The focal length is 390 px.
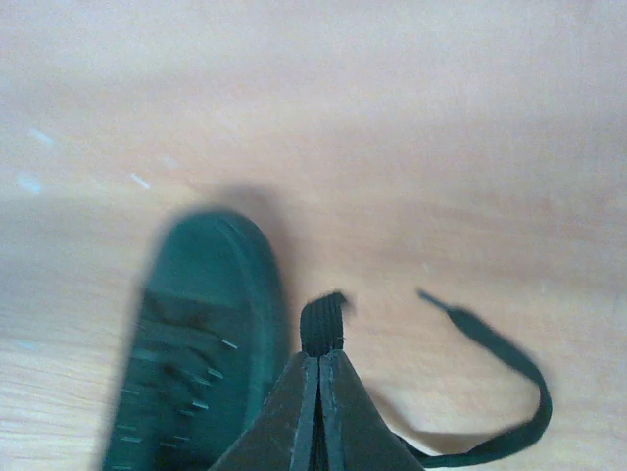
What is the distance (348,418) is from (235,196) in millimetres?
208

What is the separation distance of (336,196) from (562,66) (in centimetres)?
15.3

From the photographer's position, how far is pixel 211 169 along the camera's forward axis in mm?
262

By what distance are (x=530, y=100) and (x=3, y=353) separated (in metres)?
0.38

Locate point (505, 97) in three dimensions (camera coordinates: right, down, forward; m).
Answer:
(0.114, -0.081, 0.226)

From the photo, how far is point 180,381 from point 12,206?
0.22m

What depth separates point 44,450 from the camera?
243mm

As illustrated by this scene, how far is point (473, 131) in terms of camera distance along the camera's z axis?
22.6cm

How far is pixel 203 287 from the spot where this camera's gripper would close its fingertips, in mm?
116

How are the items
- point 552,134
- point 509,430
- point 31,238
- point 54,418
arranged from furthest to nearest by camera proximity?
point 31,238
point 54,418
point 552,134
point 509,430

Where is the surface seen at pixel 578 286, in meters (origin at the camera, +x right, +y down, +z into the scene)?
(0.136, 0.026, 0.196)

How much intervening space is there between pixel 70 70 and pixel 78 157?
8.4 cm

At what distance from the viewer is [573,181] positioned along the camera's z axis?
0.680 ft

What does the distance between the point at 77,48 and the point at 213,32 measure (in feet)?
0.41

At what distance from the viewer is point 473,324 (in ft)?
0.67

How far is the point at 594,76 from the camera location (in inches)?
8.55

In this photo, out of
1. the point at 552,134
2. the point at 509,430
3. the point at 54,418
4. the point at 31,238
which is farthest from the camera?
the point at 31,238

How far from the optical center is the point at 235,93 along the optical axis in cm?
27.2

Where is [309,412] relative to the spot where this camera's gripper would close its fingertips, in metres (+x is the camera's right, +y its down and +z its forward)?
(-0.002, -0.003, -0.030)

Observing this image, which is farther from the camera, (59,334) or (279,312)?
(59,334)

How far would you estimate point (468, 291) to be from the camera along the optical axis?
0.21m

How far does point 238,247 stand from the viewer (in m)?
0.20

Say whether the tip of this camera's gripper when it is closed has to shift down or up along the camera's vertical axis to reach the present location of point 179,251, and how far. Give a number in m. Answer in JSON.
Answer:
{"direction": "up", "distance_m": 0.025}

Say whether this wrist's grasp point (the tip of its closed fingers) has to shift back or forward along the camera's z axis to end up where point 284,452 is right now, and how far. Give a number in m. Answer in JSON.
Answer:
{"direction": "back", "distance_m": 0.042}

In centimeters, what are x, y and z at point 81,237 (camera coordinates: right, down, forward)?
(-16.7, 0.2, 27.4)

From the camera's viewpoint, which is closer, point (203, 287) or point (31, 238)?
point (203, 287)

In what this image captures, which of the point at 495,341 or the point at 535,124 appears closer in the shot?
the point at 495,341
